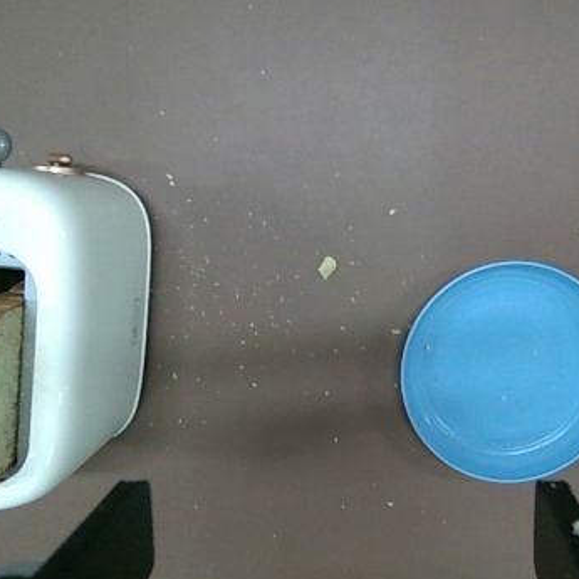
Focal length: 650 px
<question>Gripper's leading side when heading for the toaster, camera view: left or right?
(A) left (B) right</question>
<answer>A</answer>
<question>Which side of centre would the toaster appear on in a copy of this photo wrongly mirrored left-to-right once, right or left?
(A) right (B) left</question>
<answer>A</answer>
